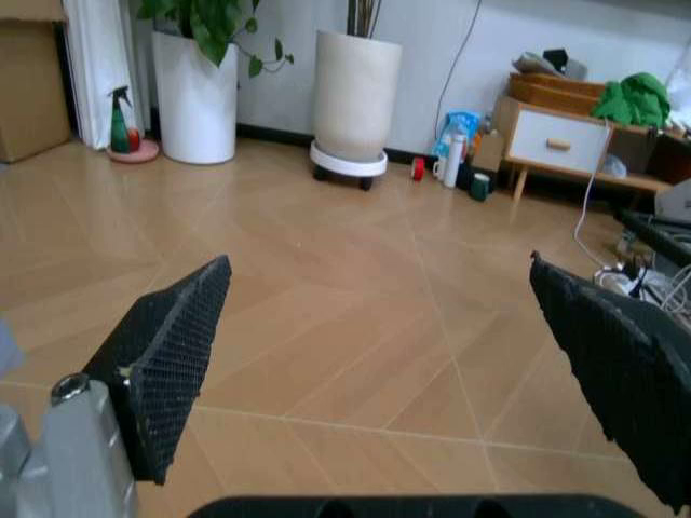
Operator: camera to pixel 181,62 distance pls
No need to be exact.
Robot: 5 feet
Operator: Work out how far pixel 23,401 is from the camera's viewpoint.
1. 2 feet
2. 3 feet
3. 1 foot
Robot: 1
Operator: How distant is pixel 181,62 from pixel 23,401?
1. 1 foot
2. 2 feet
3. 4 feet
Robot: 3
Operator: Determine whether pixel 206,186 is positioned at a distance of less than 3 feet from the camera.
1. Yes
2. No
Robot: 2
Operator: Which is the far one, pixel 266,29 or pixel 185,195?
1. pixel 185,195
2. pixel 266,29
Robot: 2
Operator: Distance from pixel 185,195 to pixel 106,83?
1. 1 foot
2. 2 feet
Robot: 2
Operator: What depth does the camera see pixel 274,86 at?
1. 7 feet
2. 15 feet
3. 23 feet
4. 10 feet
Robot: 1
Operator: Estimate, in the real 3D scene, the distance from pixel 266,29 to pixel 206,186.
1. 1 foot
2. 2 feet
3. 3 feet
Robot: 3
